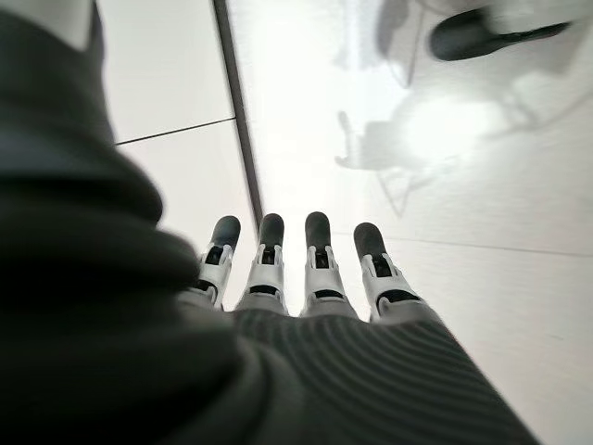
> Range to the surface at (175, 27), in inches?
15.4 inches.
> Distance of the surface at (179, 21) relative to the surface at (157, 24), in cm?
3.5 centimetres.
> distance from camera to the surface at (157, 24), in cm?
37.4 centimetres.
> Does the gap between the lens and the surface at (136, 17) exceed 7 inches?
Yes.
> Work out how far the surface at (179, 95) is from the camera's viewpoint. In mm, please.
414 millimetres.
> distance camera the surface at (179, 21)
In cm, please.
39.3 centimetres.
